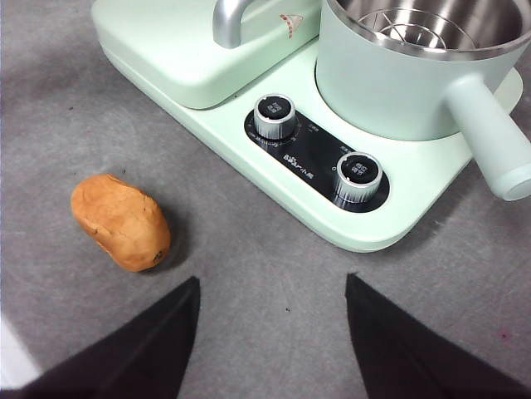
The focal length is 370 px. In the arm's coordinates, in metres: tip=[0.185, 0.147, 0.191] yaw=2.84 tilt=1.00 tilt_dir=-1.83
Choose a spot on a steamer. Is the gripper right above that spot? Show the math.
Steamer: at (397, 75)
Where the gripper would land: (282, 385)
Offset right in the image ≈ 0.081 m
Offset up in the image ≈ 0.170 m
Image right, in the arm's axes = (cos(yaw), sin(yaw)) = (cos(2.84), sin(2.84)) = (-0.955, 0.297)
Image up, in the arm's axes = (-sin(yaw), cos(yaw)) = (-0.297, -0.955)
Move = offset right × image right + offset up × image up = 0.081 × (-0.955, 0.297) + 0.170 × (-0.297, -0.955) = (-0.128, -0.138) m
Target = tip + move = (0.185, 0.147) + (-0.128, -0.138) = (0.057, 0.009) m
Distance to move = √((-0.128)² + (-0.138)²) = 0.188 m
Lined up (within 0.02 m)? 0.188 ≥ 0.02, so no
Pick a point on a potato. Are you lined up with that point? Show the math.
Potato: at (121, 220)
Where the gripper would land: (282, 385)
Offset right in the image ≈ -0.117 m
Offset up in the image ≈ 0.100 m
Image right, in the arm's axes = (cos(yaw), sin(yaw)) = (cos(2.84), sin(2.84)) = (-0.955, 0.297)
Image up, in the arm's axes = (-sin(yaw), cos(yaw)) = (-0.297, -0.955)
Move = offset right × image right + offset up × image up = -0.117 × (-0.955, 0.297) + 0.100 × (-0.297, -0.955) = (0.082, -0.130) m
Target = tip + move = (0.185, 0.147) + (0.082, -0.130) = (0.267, 0.017) m
Distance to move = √(0.082² + (-0.130)²) = 0.154 m
Lined up (within 0.02 m)? 0.154 ≥ 0.02, so no
